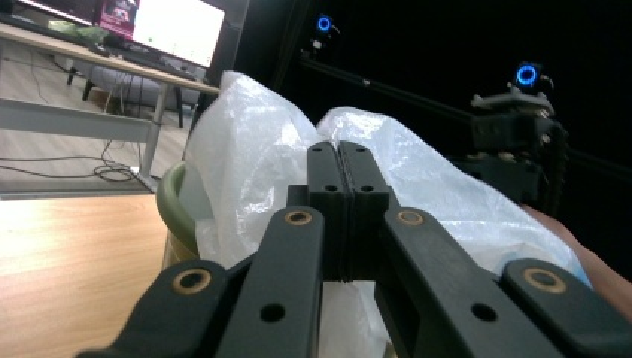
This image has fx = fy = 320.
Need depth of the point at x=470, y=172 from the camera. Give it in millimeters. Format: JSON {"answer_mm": 247}
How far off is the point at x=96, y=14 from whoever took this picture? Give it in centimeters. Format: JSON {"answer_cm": 153.7}
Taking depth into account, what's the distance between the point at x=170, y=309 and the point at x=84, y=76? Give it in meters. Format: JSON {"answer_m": 4.313}
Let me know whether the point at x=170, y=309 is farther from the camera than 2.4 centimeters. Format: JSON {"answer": true}
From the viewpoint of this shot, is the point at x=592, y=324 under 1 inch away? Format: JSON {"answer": false}
